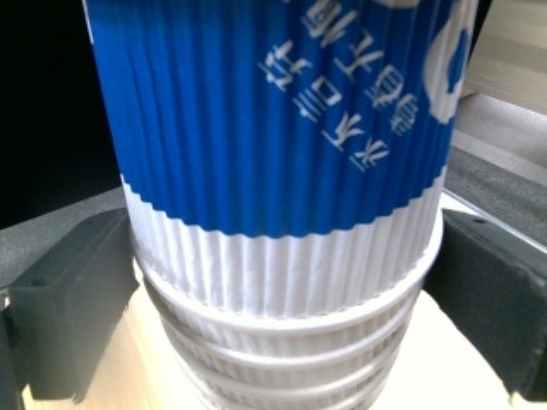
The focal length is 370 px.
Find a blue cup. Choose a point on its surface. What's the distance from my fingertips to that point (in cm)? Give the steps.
Where the fingertips would meet: at (274, 227), depth: about 11.2 cm
Blue cup: at (268, 110), depth: about 4.3 cm
Forward = object depth - fingertip depth = 4.3 - 11.2 = -6.9 cm
Right of the fingertips: about -0.6 cm
Down from the fingertips: about -1.7 cm
Distance = sqrt(forward^2 + right^2 + down^2) = sqrt((-6.9)^2 + (-0.6)^2 + (-1.7)^2) = 7.1 cm
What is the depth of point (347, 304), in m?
0.061
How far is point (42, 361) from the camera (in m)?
0.065
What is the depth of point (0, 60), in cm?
100.8
